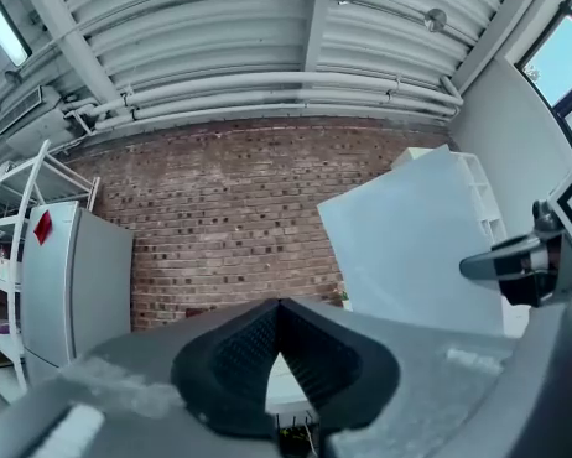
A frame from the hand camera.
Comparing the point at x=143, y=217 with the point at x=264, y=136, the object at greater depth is the point at x=264, y=136.
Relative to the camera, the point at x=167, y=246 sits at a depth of 3.9 feet.
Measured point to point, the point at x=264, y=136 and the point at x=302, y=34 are 3.1 feet apart.
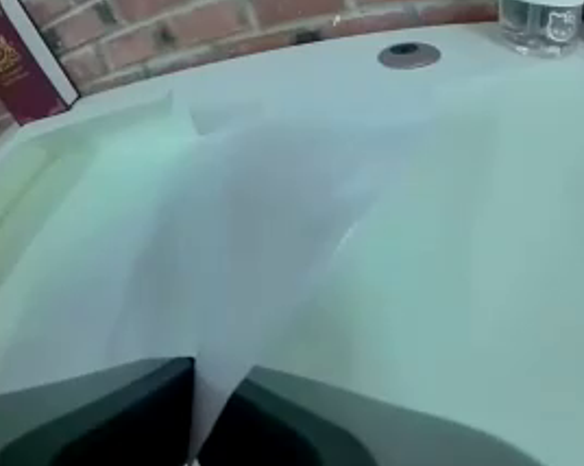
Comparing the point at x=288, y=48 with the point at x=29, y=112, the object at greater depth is the point at x=29, y=112.
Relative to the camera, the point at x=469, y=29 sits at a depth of 1.0 feet.
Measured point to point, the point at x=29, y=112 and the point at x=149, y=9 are 1.0 feet apart.
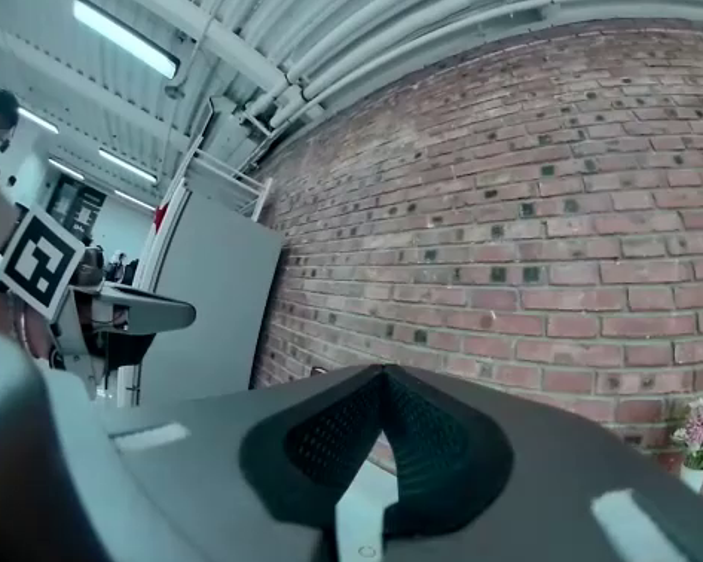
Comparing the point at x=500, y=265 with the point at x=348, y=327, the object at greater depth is the point at x=348, y=327.
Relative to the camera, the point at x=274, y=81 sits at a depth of 4.4 feet.
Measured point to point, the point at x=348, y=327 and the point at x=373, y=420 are 2.2 feet apart.
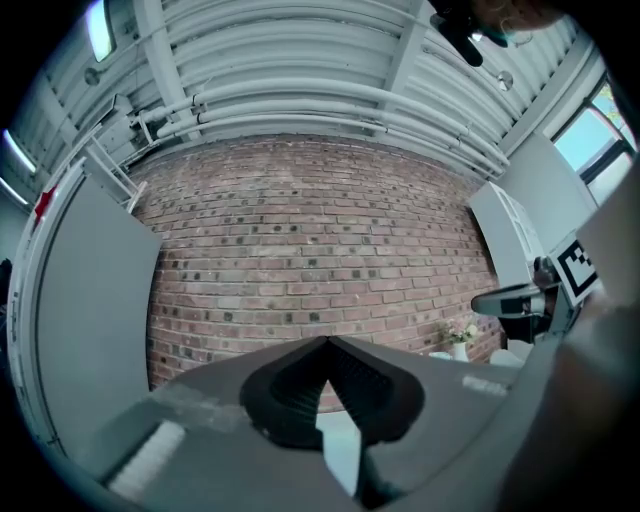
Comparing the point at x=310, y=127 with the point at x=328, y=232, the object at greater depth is the point at x=310, y=127.
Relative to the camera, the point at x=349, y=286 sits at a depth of 2.1 feet.
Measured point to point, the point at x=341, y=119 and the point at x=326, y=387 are 5.3 feet apart.
